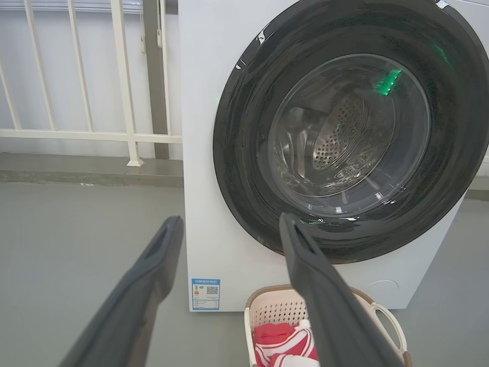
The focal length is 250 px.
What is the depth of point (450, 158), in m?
0.42
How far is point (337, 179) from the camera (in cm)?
50.8
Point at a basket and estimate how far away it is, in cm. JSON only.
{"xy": [276, 304], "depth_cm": 55.0}
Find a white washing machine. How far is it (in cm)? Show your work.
Pixel: (344, 98)
Edges: (184, 155), (483, 155)
Size in the image = 483 − 184 = 299 px
Actual size ≈ 50.3 cm
Depth = focal length × actual size / size in the image = 250 × 50.3 / 299 = 42.1 cm
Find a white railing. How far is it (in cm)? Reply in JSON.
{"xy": [129, 136], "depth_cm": 111.7}
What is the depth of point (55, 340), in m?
0.53
